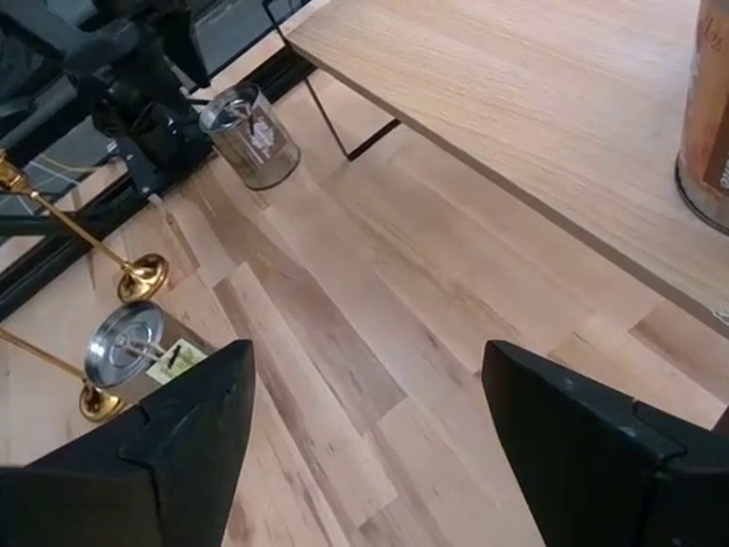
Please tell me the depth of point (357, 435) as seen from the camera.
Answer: 354 millimeters
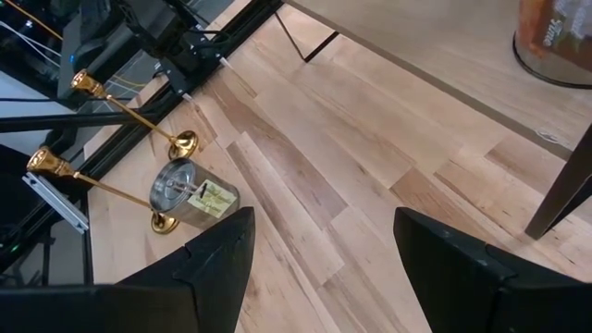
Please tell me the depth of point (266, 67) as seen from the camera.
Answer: 555 millimeters
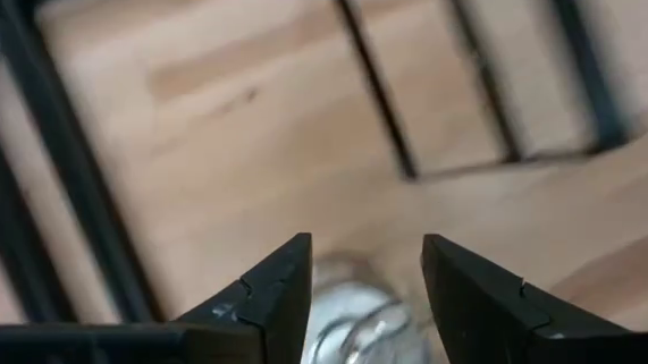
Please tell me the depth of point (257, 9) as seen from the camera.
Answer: 270 millimeters
